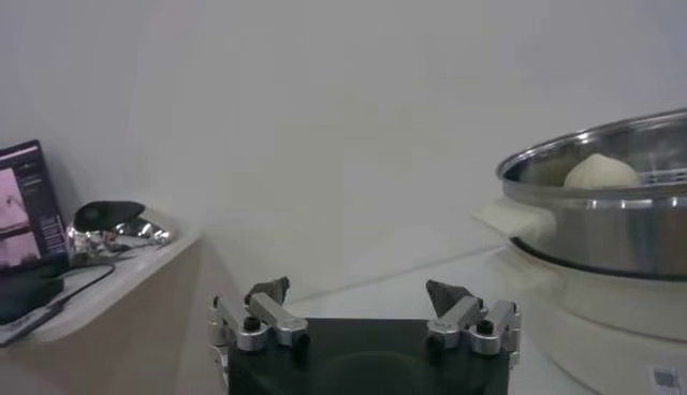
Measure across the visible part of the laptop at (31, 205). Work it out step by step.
Physical size: about 25.6 cm
Edge pixels: (29, 142), (34, 269)
Apparent size = sqrt((34 - 29)^2 + (269 - 142)^2) = 127 px
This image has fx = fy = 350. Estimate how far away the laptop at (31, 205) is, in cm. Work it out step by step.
Depth = focal length * physical size / apparent size = 350 * 25.6 / 127 = 70.6 cm
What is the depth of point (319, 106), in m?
0.67
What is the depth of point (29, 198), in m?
0.69
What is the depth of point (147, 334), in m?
0.80
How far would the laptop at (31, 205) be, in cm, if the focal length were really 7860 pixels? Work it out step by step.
Depth = focal length * physical size / apparent size = 7860 * 25.6 / 127 = 1584.4 cm
